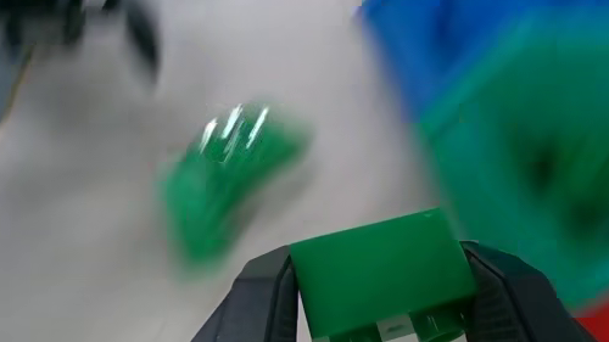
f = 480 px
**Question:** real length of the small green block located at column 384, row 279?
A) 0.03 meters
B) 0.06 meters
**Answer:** A)

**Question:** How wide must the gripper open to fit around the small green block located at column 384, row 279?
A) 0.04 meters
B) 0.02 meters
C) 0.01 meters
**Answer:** B)

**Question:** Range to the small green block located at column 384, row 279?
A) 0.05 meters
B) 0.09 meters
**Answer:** B)

